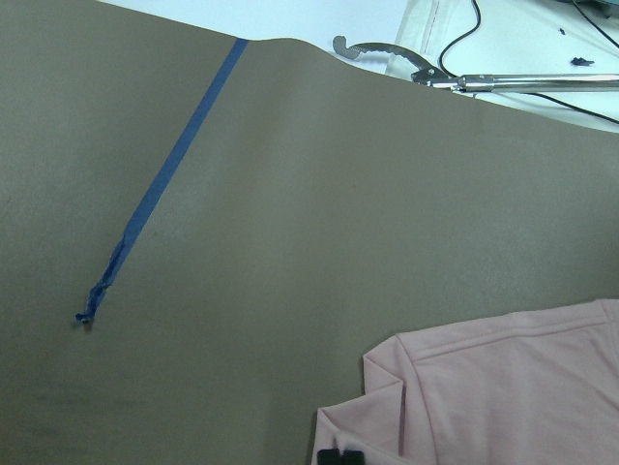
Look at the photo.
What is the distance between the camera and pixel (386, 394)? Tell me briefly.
234 mm.
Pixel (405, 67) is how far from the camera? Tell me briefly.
520 mm from the camera.
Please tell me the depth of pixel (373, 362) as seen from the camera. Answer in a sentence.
Its depth is about 242 mm.
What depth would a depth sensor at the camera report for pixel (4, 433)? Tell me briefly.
Roughly 212 mm from the viewpoint.
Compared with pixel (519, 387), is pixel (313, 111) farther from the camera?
Yep.
